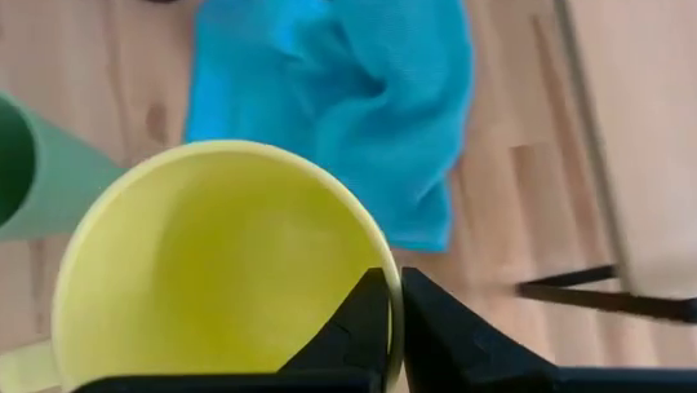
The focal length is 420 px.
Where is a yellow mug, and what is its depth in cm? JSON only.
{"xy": [226, 246], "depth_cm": 13.8}
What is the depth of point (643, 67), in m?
0.210
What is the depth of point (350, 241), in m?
0.134
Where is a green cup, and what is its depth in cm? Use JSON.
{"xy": [22, 176], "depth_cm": 29.7}
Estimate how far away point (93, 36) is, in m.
0.349
